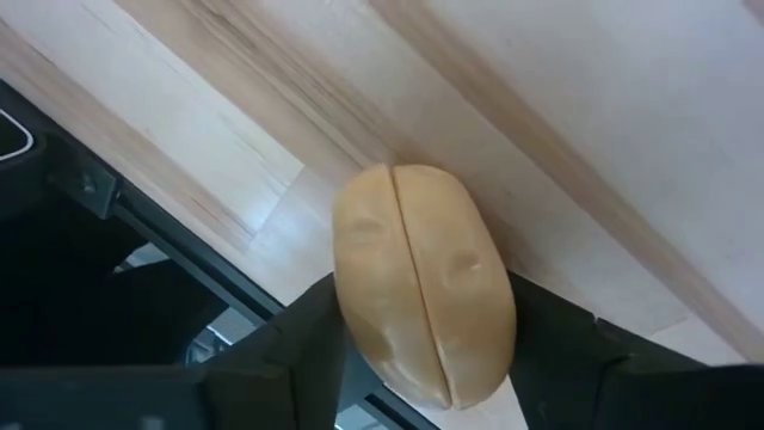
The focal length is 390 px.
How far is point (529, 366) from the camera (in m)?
0.082
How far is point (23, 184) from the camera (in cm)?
12.2
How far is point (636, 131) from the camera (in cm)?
8.2
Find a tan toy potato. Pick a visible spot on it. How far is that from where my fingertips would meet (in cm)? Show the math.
Where the fingertips would meet: pixel (421, 284), depth: about 10.9 cm
Tan toy potato: pixel (423, 282), depth: about 7.4 cm
Ahead = object depth - fingertip depth = 7.4 - 10.9 = -3.5 cm
Right of the fingertips: about -0.3 cm
Down from the fingertips: about -0.6 cm
Total distance = sqrt(ahead^2 + right^2 + down^2) = sqrt((-3.5)^2 + (-0.3)^2 + (-0.6)^2) = 3.6 cm
